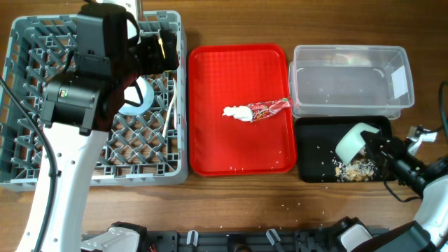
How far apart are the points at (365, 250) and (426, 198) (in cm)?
17.2
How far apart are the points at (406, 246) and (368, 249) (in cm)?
5.4
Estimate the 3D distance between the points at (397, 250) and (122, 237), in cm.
47.7
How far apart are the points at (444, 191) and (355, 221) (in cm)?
22.0
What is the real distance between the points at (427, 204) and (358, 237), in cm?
14.7
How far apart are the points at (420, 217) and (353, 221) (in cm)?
22.2
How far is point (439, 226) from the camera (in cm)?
45.1
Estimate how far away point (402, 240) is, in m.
0.423
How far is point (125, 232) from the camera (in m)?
0.657
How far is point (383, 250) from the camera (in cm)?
43.3
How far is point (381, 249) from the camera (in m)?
0.435
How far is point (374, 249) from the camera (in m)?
0.443
